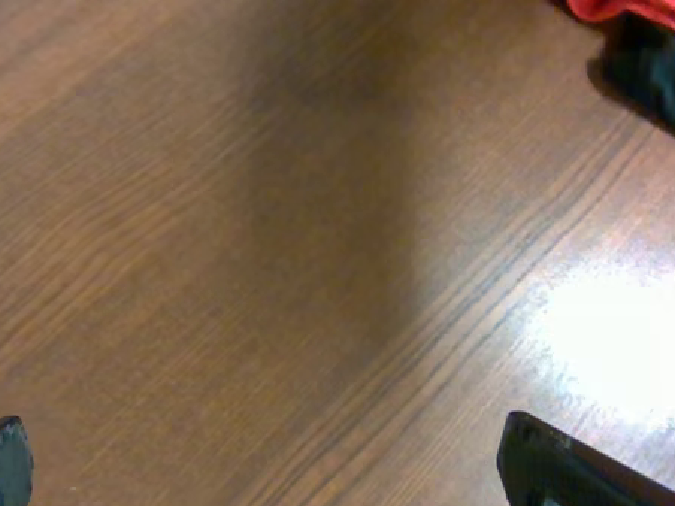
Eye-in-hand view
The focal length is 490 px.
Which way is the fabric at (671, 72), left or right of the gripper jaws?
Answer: Right.
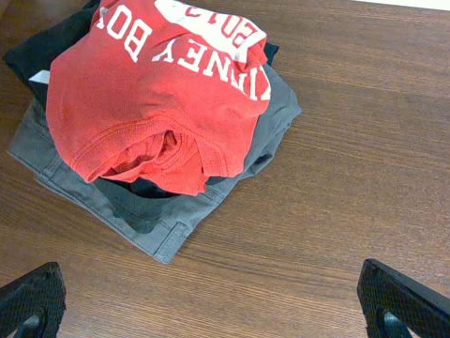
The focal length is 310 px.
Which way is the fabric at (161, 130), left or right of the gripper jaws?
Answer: Left.
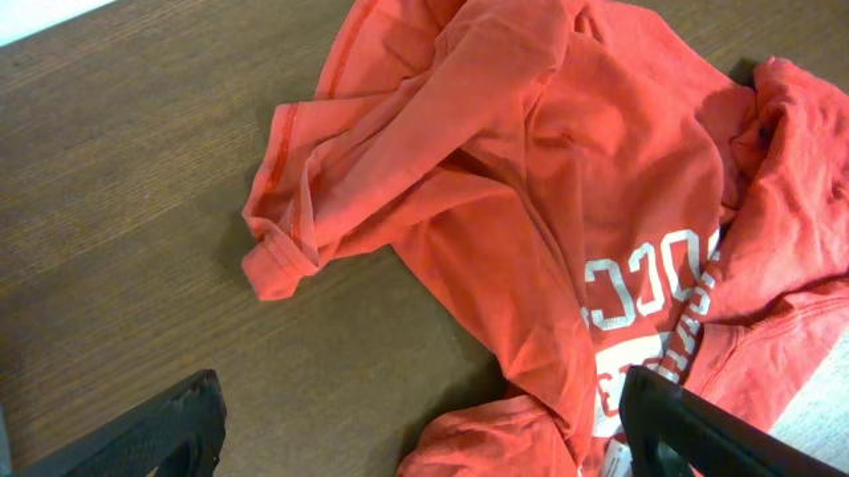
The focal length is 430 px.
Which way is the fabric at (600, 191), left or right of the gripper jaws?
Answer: Right.
